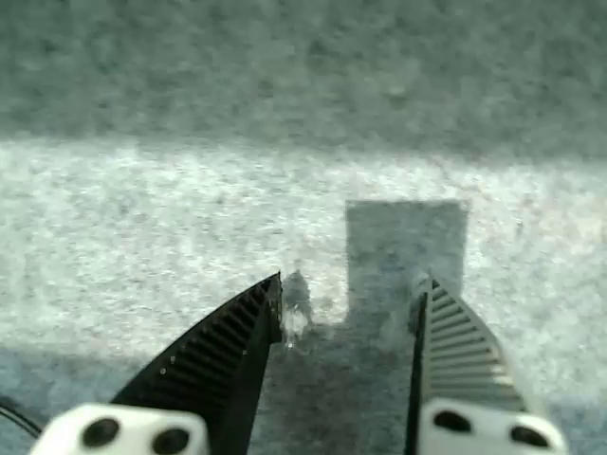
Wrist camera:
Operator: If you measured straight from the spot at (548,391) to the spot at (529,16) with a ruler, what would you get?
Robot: Estimated: 126mm.
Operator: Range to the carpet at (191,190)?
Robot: Its depth is about 128mm.
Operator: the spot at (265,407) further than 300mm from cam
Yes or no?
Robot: no
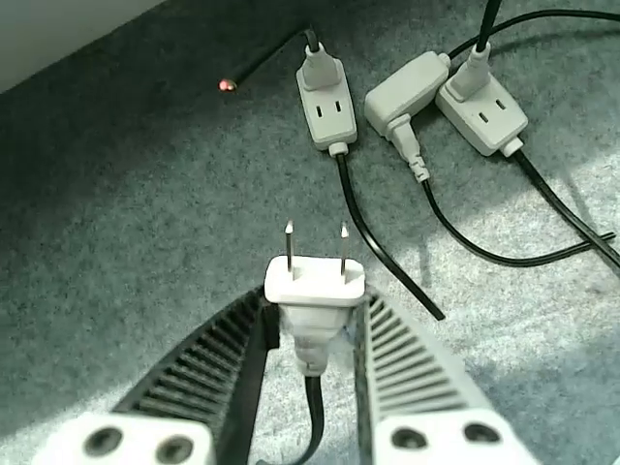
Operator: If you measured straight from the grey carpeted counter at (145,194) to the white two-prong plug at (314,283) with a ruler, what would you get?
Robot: Estimated: 217mm.
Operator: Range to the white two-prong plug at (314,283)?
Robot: Its depth is about 118mm.
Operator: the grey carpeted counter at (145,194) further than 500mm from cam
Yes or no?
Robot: no
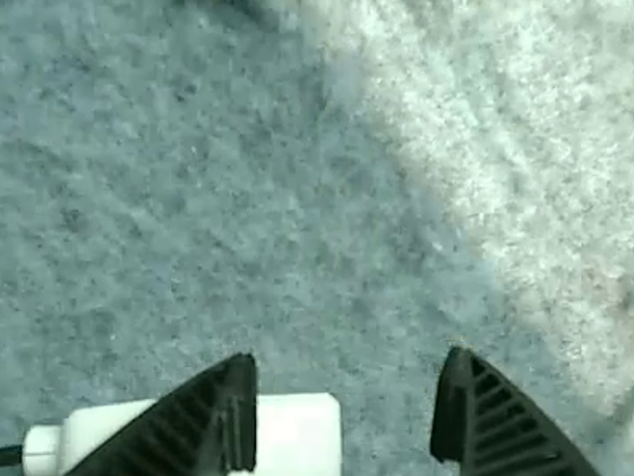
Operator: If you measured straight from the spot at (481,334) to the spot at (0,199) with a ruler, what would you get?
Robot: Estimated: 106mm.
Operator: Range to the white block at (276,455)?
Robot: Its depth is about 141mm.
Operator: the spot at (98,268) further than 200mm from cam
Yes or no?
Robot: no
